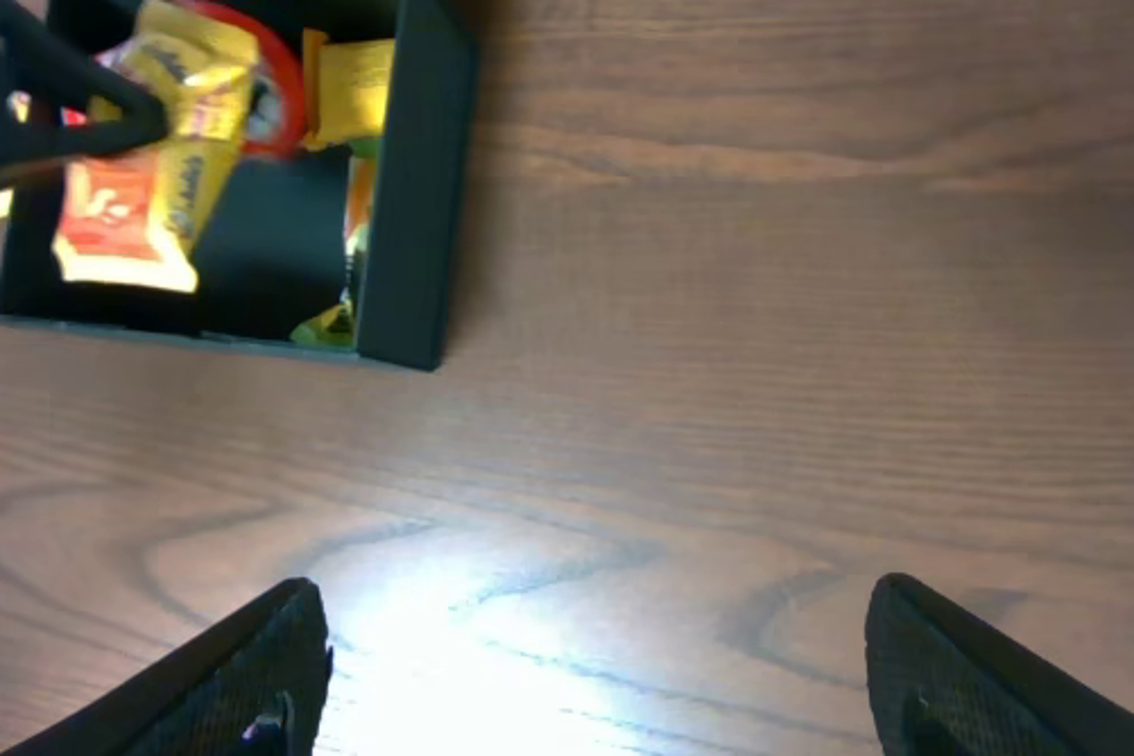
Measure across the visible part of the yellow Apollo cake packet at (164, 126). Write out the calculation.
Real size: about 11.3 cm
Edges: (114, 280), (201, 16)
Apparent size = sqrt((201 - 114)^2 + (280 - 16)^2) = 278 px
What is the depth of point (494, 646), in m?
0.360
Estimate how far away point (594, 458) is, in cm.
36.0
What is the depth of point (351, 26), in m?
0.382
